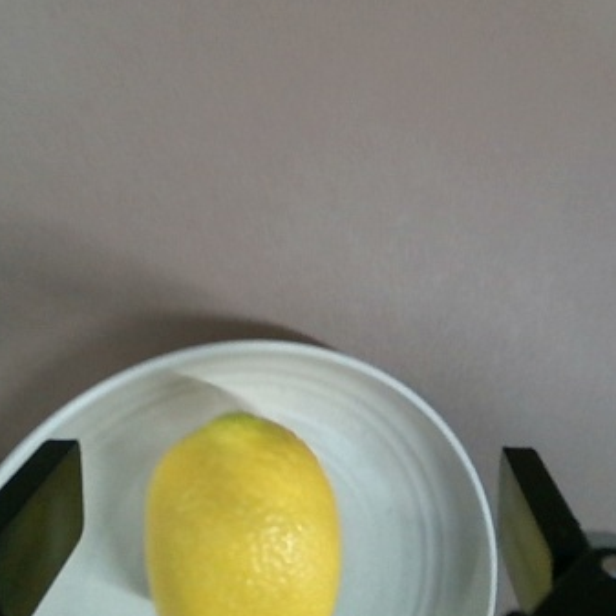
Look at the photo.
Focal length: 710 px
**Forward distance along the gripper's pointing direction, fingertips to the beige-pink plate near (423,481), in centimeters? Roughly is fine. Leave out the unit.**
10

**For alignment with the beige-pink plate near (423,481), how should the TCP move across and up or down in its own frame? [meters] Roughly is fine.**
0.04 to the right, 0.05 down

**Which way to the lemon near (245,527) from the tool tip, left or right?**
left

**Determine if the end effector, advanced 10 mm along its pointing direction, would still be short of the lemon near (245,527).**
yes

